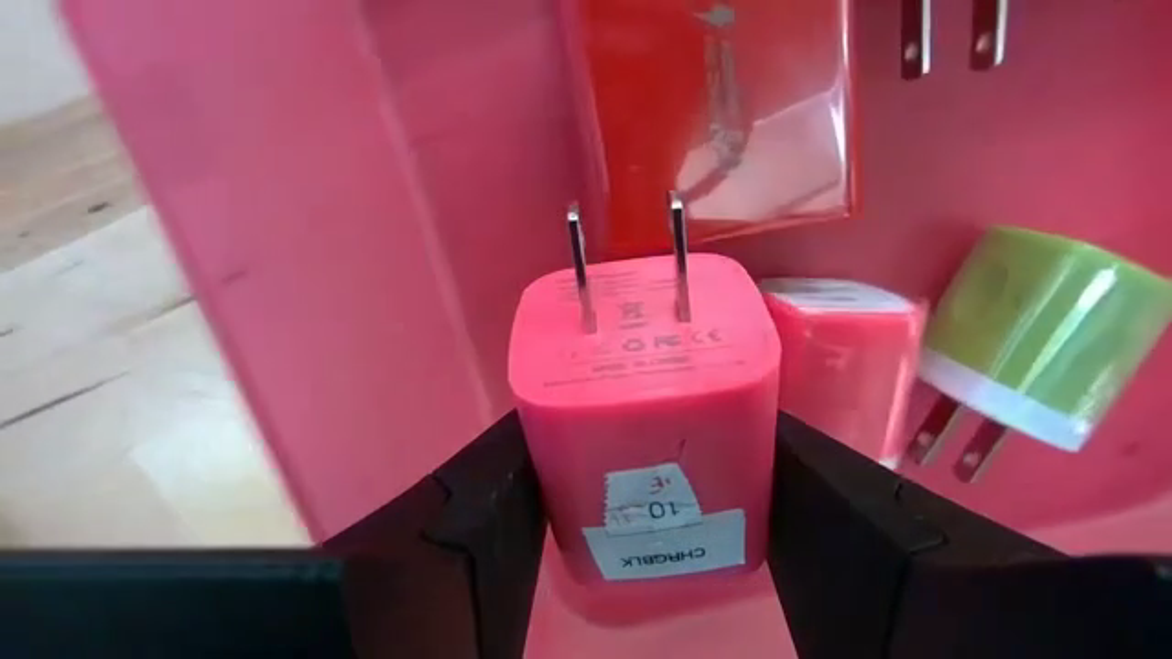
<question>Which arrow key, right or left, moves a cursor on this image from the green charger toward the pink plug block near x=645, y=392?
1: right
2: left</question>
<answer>2</answer>
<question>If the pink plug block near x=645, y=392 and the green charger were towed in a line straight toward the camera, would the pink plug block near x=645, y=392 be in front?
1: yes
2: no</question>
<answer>1</answer>
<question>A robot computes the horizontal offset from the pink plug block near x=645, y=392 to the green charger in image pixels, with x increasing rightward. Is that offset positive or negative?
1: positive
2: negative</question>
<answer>1</answer>
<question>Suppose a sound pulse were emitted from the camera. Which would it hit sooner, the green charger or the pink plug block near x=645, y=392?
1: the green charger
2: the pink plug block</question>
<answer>2</answer>
